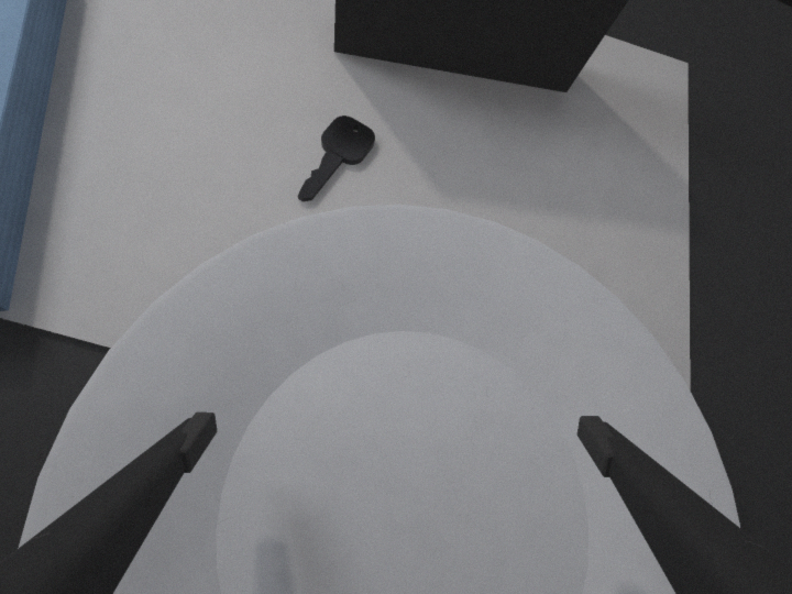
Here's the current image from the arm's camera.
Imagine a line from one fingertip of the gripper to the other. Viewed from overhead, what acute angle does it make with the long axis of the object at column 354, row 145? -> 60°
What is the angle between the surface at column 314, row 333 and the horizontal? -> 19°
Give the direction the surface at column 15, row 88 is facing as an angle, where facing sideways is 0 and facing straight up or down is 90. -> 1°
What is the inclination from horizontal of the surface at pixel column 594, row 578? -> 19°
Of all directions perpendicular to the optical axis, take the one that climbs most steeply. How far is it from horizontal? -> 22°
